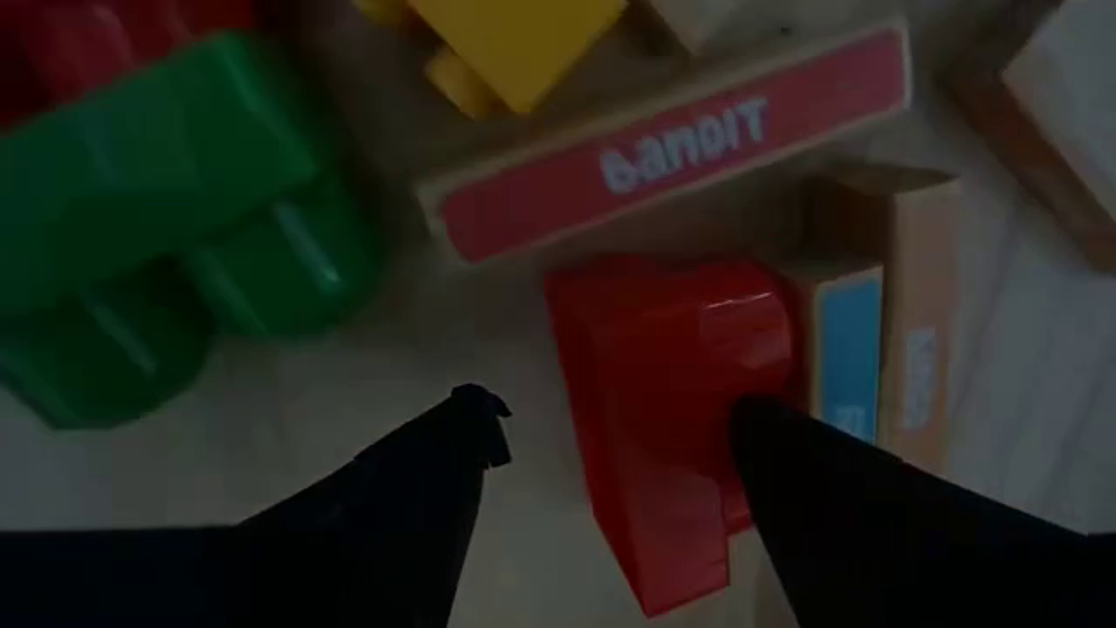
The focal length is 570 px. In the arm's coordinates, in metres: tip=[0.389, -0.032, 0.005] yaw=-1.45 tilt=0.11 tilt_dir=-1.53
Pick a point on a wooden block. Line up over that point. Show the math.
Wooden block: at (745, 112)
Spot straight below the gripper: (617, 414)
Gap right in the image ≈ 0.019 m
Gap up in the image ≈ 0.055 m
Image right, in the arm's axes = (cos(yaw), sin(yaw)) = (cos(-1.45), sin(-1.45)) = (0.121, -0.993)
Image up, in the arm's axes = (-sin(yaw), cos(yaw)) = (0.993, 0.121)
Move = gap right × image right + gap up × image up = 0.019 × (0.121, -0.993) + 0.055 × (0.993, 0.121) = (0.057, -0.012) m
New position = tip + move = (0.389, -0.032) + (0.057, -0.012) = (0.446, -0.044) m
Distance to move = √(0.057² + (-0.012)²) = 0.058 m
Lined up before the move (within 0.02 m)? 0.058 ≥ 0.02, so no
